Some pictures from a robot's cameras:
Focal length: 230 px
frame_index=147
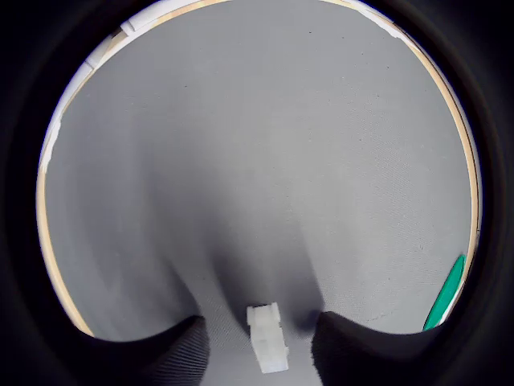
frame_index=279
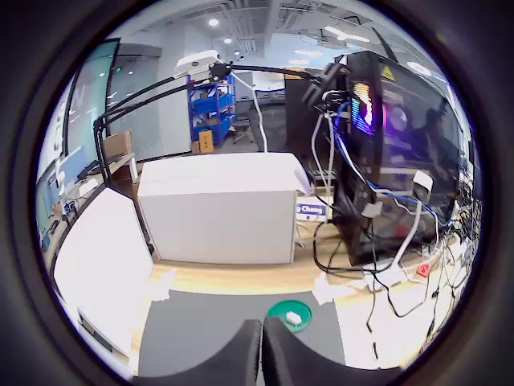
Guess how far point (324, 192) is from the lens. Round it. ~81 centimetres.
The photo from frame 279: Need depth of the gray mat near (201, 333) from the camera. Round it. ~33 centimetres.
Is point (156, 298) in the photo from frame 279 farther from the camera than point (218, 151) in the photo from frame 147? Yes.
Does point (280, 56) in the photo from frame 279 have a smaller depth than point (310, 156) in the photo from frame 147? No.
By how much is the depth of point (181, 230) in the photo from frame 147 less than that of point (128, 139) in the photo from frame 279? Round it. 171 centimetres.
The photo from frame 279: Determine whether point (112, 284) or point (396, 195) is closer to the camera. Point (112, 284).
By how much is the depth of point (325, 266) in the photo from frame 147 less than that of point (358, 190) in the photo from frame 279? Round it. 36 centimetres.
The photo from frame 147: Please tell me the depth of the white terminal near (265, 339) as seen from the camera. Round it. ~6 centimetres.
